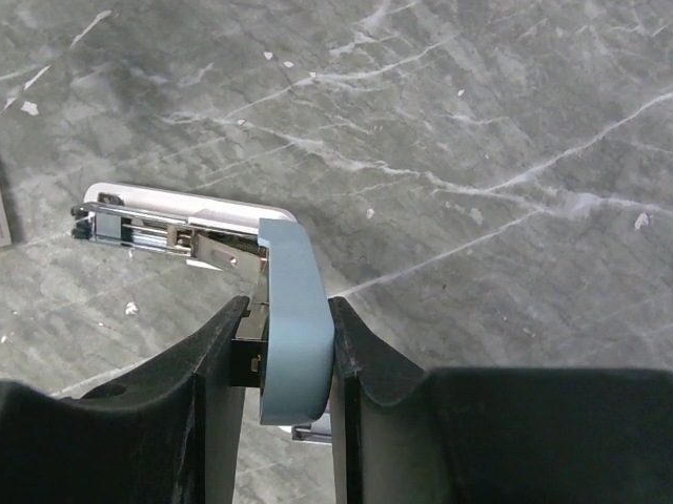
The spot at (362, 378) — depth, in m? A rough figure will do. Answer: 0.08m or so.
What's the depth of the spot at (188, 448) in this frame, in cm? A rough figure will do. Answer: Maybe 7cm.
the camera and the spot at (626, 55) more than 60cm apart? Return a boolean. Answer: False
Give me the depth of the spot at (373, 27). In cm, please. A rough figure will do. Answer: Somewhere near 23cm.
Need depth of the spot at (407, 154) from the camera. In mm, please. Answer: The spot at (407, 154) sits about 232mm away.
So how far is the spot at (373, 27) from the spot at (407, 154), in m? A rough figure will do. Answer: Approximately 0.06m.
